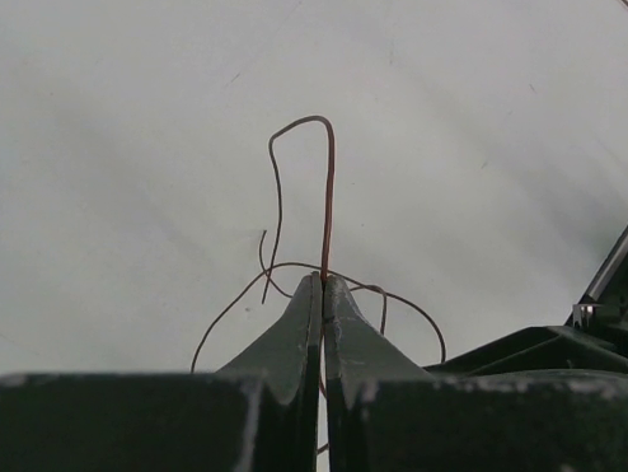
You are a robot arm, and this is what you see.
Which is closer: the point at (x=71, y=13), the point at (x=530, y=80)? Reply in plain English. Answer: Closer: the point at (x=71, y=13)
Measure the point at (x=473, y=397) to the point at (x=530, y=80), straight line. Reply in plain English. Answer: That's roughly 55.0 centimeters.
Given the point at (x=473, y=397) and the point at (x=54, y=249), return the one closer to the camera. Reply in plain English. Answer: the point at (x=473, y=397)
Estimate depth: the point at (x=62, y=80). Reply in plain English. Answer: 41.1 centimeters or so.
